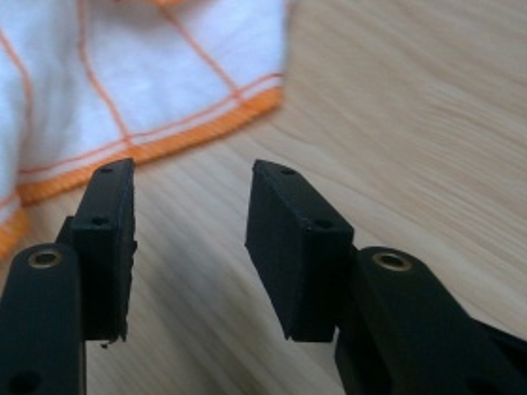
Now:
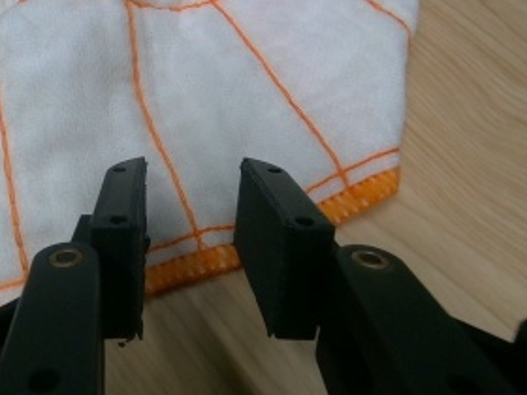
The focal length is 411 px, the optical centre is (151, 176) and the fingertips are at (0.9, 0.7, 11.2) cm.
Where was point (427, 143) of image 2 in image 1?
[364, 134]
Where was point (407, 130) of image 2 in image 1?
[344, 121]
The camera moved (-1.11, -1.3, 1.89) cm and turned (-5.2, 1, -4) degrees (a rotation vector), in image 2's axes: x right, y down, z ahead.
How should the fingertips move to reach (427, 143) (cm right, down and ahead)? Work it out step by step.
Same point in image 1: (364, 134)
Lens distortion: small
With the camera's turn undone = (364, 134) rotated by (5.2, -1, 4) degrees = (361, 111)
Disparity in x = 361 − 427 = -66 px
Pixels from centre = 361 − 151 = 210 px
Depth = (focal length × move right − pixels from centre × move ahead) / disparity = (411 × (-1.11) − 210 × 1.89) / (-66) = (-456.21 − 396.9) / (-66) = -853.11 / (-66) = 12.9 cm
Right of the camera = (x − centre x) × depth / focal length = (427 − 151) × 12.9 / 411 = 8.7 cm
Down from the camera = (y − centre y) × depth / focal length = (143 − 176) × 12.9 / 411 = -1.0 cm
Offset = (right, down, depth) − fingertips = (8.7, -1.0, 12.9) − (0.9, 0.7, 11.2) = (7.8, -1.7, 1.7) cm
Between the fingers? no
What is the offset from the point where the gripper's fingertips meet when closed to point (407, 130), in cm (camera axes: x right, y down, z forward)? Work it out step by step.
Same point in image 1: (344, 121)
Lens distortion: small
With the camera's turn undone = (344, 121) rotated by (5.2, -1, 4) degrees = (343, 97)
Disparity in x = 343 − 407 = -64 px
Pixels from centre = 343 − 151 = 192 px
Depth = (focal length × move right − pixels from centre × move ahead) / disparity = (411 × (-1.11) − 192 × 1.89) / (-64) = (-456.21 − 362.88) / (-64) = -819.09 / (-64) = 12.8 cm
Right of the camera = (x − centre x) × depth / focal length = (407 − 151) × 12.8 / 411 = 8.0 cm
Down from the camera = (y − centre y) × depth / focal length = (130 − 176) × 12.8 / 411 = -1.4 cm
Offset = (right, down, depth) − fingertips = (8.0, -1.4, 12.8) − (0.9, 0.7, 11.2) = (7.1, -2.1, 1.6) cm
Between the fingers? no
